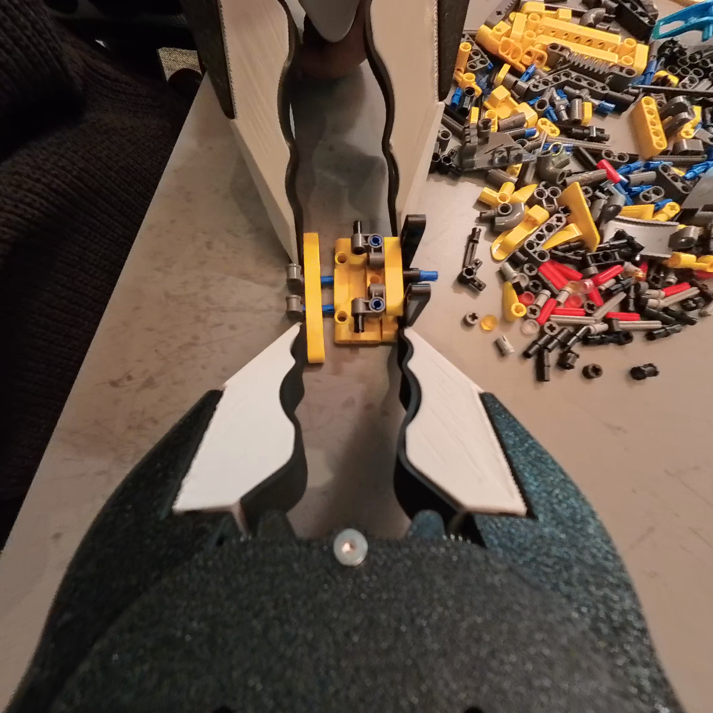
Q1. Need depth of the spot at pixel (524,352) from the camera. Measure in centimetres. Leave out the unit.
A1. 15.4

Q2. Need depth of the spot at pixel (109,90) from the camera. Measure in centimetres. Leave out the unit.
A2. 18.1

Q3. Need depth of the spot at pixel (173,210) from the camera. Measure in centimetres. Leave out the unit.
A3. 16.9

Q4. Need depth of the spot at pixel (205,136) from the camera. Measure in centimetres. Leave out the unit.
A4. 18.0

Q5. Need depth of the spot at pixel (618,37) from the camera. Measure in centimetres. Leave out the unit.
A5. 19.7

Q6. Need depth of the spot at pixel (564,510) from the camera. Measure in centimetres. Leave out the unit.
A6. 6.2

